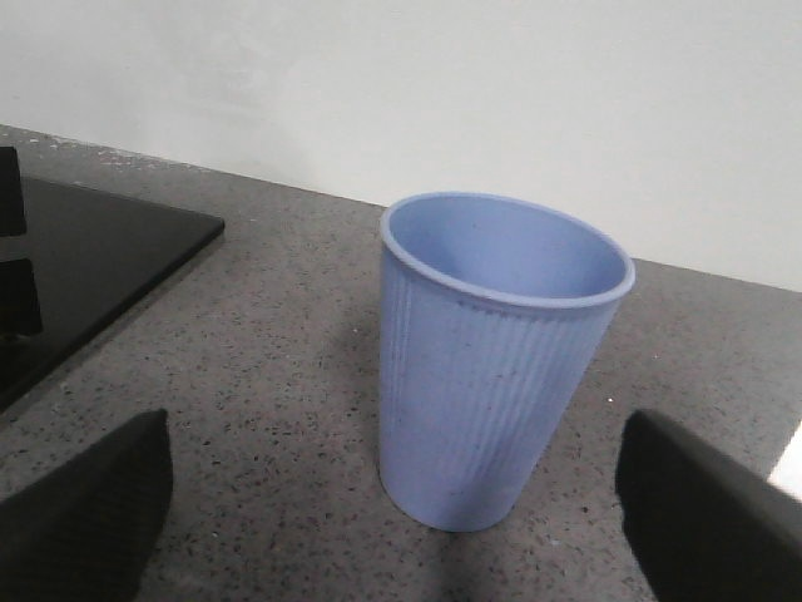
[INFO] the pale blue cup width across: 6.5 cm
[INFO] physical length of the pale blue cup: 11.4 cm
